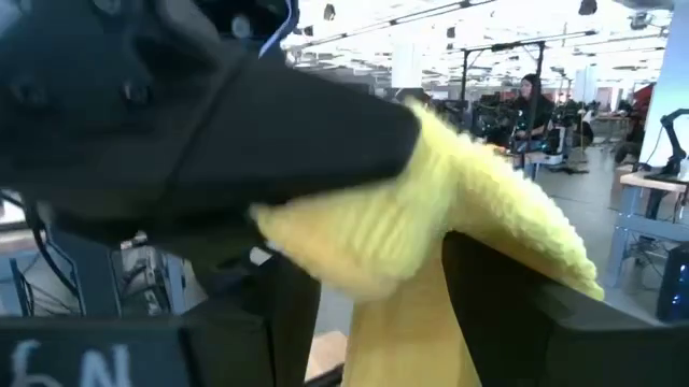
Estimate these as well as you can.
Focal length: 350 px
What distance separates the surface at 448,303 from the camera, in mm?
about 106 mm
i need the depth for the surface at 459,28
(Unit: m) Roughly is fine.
about 4.46 m
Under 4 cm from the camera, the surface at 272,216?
no
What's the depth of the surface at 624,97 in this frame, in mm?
about 4656 mm
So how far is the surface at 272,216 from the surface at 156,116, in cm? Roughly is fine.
about 3 cm
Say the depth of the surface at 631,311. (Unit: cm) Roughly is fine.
about 255 cm
